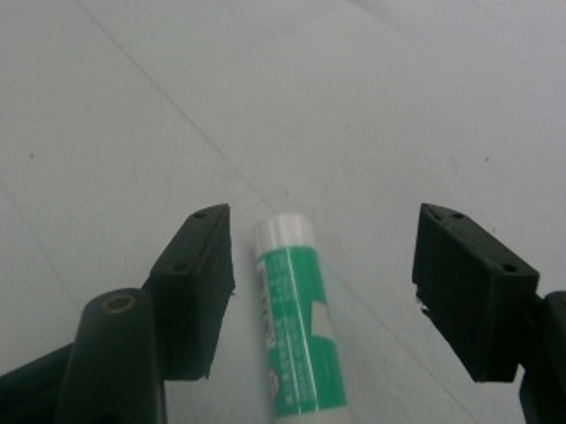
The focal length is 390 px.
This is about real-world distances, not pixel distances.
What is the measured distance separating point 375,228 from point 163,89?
0.14m

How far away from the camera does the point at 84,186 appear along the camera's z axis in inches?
7.48

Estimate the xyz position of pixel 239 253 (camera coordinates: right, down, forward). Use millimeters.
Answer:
(-19, 19, 173)

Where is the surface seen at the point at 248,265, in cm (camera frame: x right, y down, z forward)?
(-1.5, 2.4, 17.0)

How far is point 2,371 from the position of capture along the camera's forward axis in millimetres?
151

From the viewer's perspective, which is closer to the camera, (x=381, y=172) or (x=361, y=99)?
(x=381, y=172)

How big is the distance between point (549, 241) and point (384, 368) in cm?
9.9

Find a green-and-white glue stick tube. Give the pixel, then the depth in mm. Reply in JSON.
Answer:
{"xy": [298, 322], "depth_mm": 135}

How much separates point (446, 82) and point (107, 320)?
0.716 feet

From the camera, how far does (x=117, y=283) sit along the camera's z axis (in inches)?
6.58

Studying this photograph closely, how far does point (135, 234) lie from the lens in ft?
0.58

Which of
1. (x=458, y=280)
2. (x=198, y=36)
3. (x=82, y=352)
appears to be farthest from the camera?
(x=198, y=36)

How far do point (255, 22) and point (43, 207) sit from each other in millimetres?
165

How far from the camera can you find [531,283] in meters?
0.07

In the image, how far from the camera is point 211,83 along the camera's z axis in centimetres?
22.0

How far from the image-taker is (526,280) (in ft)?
0.22

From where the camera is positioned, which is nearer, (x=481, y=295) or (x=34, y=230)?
(x=481, y=295)

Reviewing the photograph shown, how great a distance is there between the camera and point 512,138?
7.88 inches
